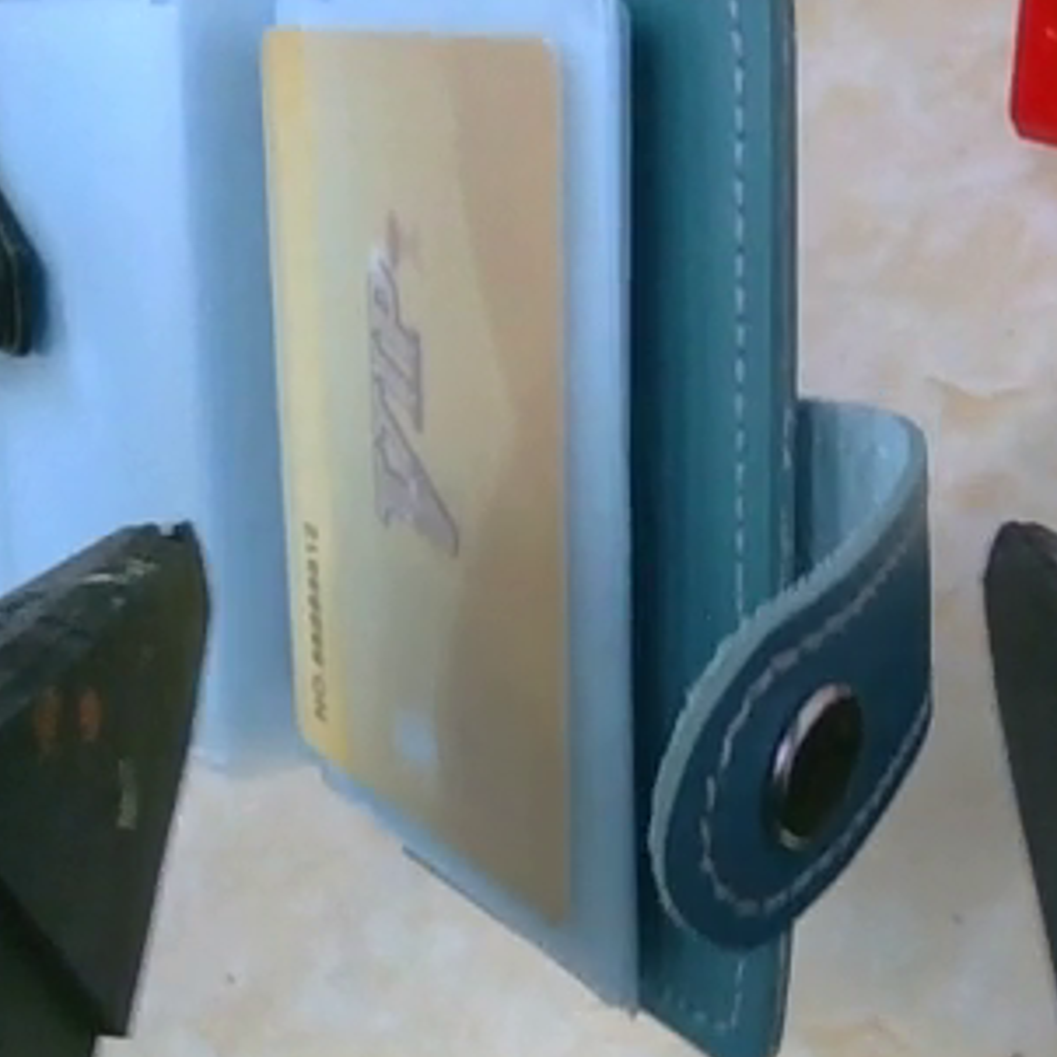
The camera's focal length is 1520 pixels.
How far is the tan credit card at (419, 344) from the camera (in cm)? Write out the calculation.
Actual size ~ 8.3 cm
Endpoints: (411, 36), (432, 837)
Apparent size = sqrt((432 - 411)**2 + (837 - 36)**2) = 801 px
Depth = focal length * actual size / apparent size = 1520 * 8.3 / 801 = 15.8 cm
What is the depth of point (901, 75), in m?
0.459
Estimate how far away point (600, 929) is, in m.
0.139
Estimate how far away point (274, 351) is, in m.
0.176
